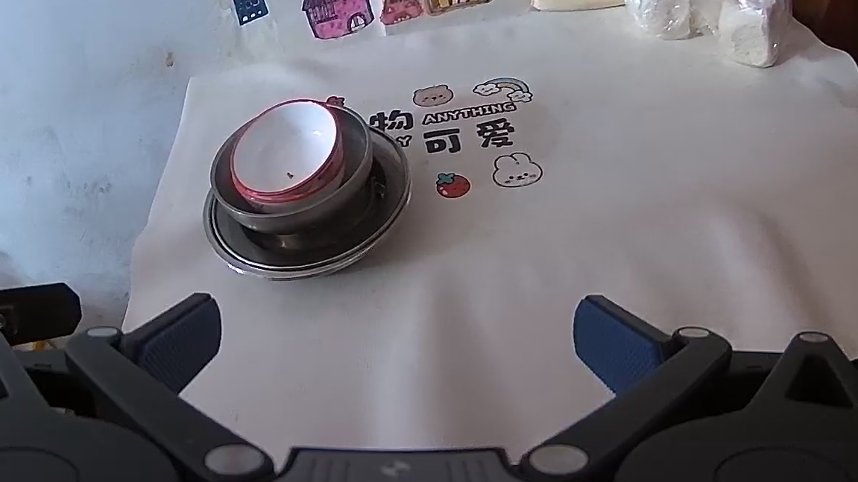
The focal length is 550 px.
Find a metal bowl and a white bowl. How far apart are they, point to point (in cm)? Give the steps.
Metal bowl: pixel (355, 134), depth: about 40.8 cm
White bowl: pixel (285, 144), depth: about 41.0 cm
Difference across the image: about 5.4 cm
Depth difference = 41.0 - 40.8 = 0.2 cm
Total distance = sqrt(difference across the image^2 + depth difference^2) = sqrt(5.4^2 + 0.2^2) = 5.4 cm
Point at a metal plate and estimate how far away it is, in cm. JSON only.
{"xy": [322, 252], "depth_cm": 38.2}
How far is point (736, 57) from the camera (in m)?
0.507
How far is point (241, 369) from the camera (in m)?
0.345
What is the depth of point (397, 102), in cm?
54.4
